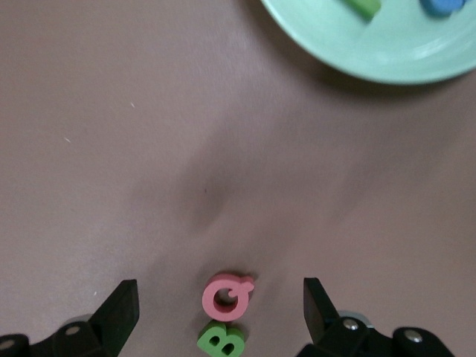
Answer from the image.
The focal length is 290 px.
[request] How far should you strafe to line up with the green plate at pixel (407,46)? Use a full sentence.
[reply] The off-center distance of the green plate at pixel (407,46) from the gripper centerline is 116 mm right.
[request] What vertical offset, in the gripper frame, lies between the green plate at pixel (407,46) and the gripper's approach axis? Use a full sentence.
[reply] On the wrist cam picture, the green plate at pixel (407,46) is away from where the fingers aim, vertically, by 141 mm up.
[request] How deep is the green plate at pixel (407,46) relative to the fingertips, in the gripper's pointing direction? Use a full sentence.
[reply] Only counting the approach direction, the green plate at pixel (407,46) is forward of the fingertip plane by 30 mm.
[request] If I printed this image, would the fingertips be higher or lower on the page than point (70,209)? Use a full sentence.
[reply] The fingertips are lower in the image.
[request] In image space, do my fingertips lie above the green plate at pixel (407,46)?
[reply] No.
